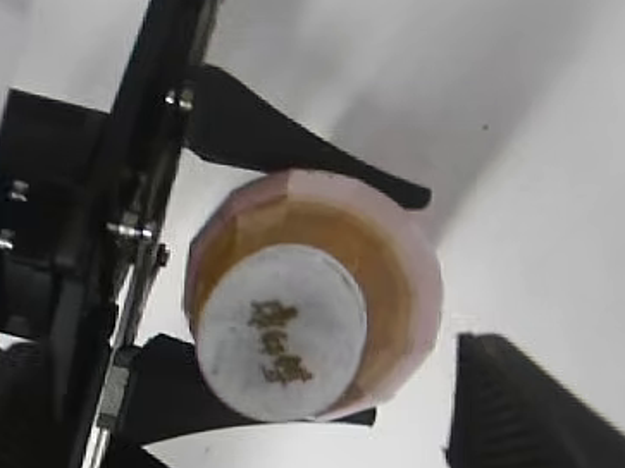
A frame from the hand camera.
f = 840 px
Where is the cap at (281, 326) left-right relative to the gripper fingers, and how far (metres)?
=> right: 0.005
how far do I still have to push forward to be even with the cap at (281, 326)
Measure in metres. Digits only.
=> 0.022
